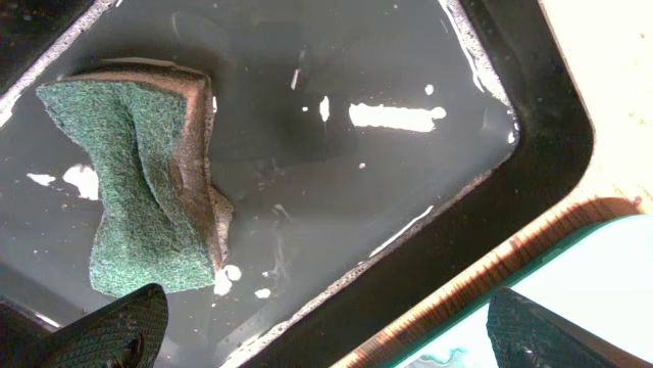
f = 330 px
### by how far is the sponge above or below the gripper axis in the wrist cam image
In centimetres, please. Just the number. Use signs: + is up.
4.3

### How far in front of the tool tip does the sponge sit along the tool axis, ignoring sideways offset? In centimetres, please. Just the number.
5.2

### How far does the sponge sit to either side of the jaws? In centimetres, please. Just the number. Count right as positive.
-7.2

